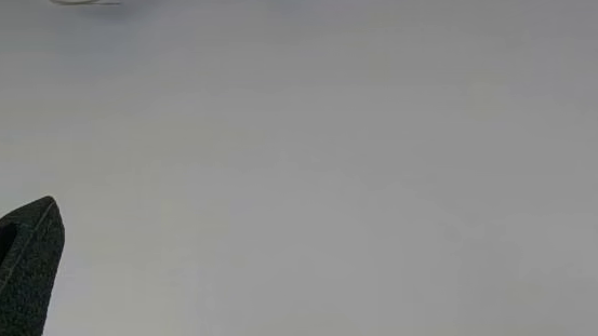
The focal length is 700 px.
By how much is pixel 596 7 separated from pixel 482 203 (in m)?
0.25

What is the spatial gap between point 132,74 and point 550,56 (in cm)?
26.1

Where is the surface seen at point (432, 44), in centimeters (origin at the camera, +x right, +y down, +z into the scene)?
(8.6, -7.8, 46.0)

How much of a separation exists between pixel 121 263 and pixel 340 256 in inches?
3.80

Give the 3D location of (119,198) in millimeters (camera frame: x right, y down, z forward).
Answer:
(-88, 15, 342)

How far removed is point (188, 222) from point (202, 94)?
0.12m

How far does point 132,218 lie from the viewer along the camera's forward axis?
0.33 meters

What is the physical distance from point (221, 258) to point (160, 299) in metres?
0.03

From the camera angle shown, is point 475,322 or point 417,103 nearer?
point 475,322

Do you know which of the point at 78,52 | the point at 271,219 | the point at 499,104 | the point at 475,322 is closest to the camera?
the point at 475,322

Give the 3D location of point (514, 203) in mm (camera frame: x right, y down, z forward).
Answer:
(102, 17, 331)

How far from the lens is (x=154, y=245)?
12.37 inches

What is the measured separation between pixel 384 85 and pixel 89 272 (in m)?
0.21

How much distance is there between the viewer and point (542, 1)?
511 millimetres

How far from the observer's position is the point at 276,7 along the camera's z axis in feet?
1.68

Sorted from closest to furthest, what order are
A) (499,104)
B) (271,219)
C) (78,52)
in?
(271,219)
(499,104)
(78,52)

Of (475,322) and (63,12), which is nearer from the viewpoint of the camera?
(475,322)

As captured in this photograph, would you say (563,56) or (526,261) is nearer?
(526,261)

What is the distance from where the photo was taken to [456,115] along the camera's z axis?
393 millimetres

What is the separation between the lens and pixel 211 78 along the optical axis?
0.43 metres

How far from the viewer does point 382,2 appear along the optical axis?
0.51 m

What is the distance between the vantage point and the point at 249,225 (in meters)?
0.32

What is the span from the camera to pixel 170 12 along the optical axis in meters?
0.51
